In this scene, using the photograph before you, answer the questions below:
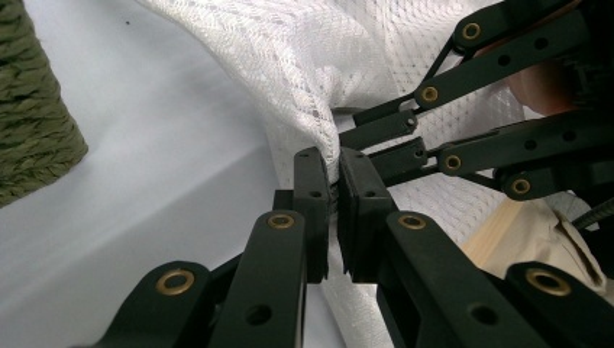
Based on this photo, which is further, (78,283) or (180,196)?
(180,196)

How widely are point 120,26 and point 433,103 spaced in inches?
5.07

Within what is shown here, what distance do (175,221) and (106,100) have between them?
0.053 metres

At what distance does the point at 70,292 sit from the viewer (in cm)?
9.9

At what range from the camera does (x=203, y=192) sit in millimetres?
126

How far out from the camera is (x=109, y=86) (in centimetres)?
12.1

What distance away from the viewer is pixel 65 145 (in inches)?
3.65

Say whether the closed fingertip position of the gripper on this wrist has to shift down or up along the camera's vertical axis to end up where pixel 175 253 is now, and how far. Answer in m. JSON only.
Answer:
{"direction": "down", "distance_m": 0.027}

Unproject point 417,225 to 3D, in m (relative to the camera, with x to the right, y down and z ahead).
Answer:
(0.024, 0.011, 0.068)

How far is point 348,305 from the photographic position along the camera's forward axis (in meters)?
0.114

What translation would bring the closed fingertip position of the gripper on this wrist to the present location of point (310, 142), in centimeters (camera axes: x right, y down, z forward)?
(-0.9, -1.2, -1.2)

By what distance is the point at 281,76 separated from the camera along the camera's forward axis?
9.4 cm

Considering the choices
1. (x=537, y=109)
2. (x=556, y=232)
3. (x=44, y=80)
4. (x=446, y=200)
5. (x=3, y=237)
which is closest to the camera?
(x=44, y=80)

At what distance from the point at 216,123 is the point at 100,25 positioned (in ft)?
0.197

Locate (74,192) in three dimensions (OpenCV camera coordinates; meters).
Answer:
(-0.080, 0.006, 0.107)

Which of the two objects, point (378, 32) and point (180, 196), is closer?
point (180, 196)

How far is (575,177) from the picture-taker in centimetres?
9.6

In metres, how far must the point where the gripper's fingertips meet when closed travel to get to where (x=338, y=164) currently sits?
0.014

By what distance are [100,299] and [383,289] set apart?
0.091 metres

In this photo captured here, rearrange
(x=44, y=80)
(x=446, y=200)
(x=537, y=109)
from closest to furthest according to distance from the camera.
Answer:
(x=44, y=80) → (x=537, y=109) → (x=446, y=200)

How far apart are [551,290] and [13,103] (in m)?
0.113

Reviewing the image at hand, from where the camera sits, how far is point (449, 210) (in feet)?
0.553

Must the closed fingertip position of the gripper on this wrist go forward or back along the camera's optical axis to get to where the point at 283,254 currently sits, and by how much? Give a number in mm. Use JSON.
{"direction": "back", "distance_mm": 52}

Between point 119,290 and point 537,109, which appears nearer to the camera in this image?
point 119,290

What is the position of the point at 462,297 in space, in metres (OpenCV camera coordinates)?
(0.025, 0.020, 0.049)

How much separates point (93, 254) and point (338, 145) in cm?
8.9

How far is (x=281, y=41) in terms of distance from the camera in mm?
95
